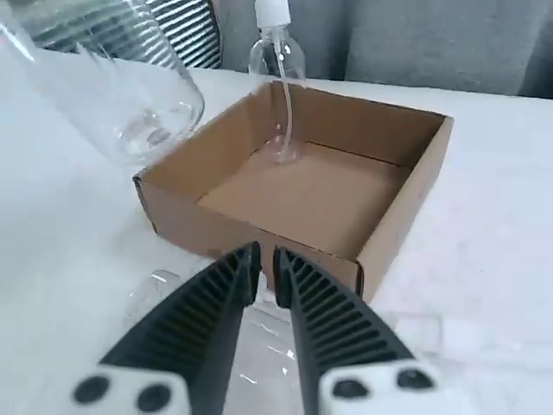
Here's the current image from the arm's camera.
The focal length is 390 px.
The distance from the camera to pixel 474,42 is 43.7cm.
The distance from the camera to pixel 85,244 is 28.6cm.
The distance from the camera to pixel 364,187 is 31.3cm.
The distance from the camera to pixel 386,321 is 21.5cm.
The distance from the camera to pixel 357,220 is 28.4cm.
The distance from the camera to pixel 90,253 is 27.8cm.
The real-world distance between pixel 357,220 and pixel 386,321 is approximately 8.7cm.
